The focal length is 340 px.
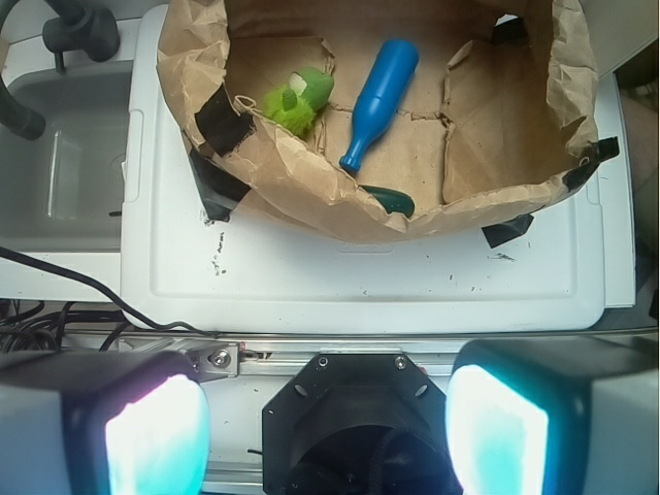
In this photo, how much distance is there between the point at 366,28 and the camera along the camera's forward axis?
11.35 inches

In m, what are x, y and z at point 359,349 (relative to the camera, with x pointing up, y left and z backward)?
(-0.078, -0.037, -0.274)

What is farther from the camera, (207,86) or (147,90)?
(147,90)

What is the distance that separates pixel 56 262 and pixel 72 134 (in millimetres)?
119

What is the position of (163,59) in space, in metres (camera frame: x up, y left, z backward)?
(0.117, 0.091, -0.198)

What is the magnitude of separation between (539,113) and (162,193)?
31.9 centimetres

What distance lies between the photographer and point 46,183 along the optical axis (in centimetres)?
29.9

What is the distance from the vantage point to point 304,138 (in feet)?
0.909

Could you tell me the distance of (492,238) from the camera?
0.893ft

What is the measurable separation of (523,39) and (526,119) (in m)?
0.065

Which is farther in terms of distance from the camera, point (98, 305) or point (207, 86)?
point (98, 305)

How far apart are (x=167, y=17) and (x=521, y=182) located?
0.275 metres

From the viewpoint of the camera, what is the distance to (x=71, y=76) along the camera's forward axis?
305 millimetres

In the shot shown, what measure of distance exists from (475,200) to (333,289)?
0.484 ft

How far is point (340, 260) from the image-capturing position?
0.282 meters

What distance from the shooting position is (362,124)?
26.5 centimetres

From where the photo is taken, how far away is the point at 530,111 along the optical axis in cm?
26.8

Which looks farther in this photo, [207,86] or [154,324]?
[154,324]

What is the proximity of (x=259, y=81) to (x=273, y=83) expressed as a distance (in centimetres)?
1.3

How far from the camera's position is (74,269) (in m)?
0.291

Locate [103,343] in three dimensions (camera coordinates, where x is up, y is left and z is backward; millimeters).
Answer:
(-79, 181, -283)
